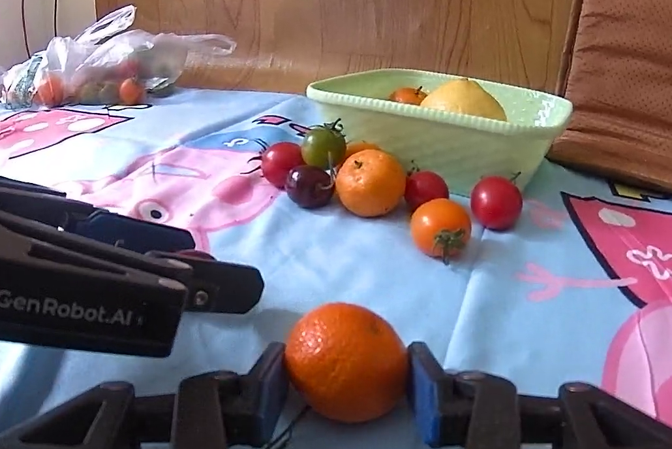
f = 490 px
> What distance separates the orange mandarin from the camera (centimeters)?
11.8 centimeters
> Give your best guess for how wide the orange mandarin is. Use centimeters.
3.0 centimeters
